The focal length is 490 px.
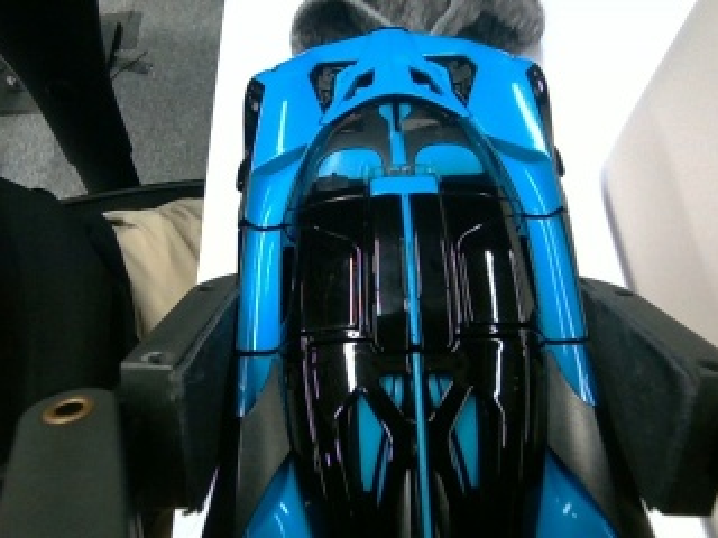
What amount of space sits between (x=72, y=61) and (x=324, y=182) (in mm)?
410

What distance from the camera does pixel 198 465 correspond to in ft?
0.217

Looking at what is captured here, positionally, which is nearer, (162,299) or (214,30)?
(162,299)

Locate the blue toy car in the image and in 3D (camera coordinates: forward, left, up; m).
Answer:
(404, 279), at (0.071, -0.007, -0.001)

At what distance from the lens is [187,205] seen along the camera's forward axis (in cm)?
36.1

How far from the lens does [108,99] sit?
1.460 feet

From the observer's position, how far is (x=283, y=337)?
2.90 inches

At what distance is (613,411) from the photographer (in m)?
0.074

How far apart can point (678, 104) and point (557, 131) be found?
7.9cm

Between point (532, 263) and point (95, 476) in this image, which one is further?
point (532, 263)

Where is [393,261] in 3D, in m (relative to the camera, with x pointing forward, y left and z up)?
(0.072, -0.005, 0.001)

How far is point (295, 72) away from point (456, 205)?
0.139 feet

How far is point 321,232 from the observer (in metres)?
0.077

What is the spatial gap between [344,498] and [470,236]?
4.2 centimetres

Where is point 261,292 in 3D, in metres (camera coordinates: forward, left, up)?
(0.077, 0.015, -0.004)

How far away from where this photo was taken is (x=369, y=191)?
0.078 meters

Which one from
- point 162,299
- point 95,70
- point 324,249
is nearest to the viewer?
point 324,249

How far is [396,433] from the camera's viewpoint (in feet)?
0.219
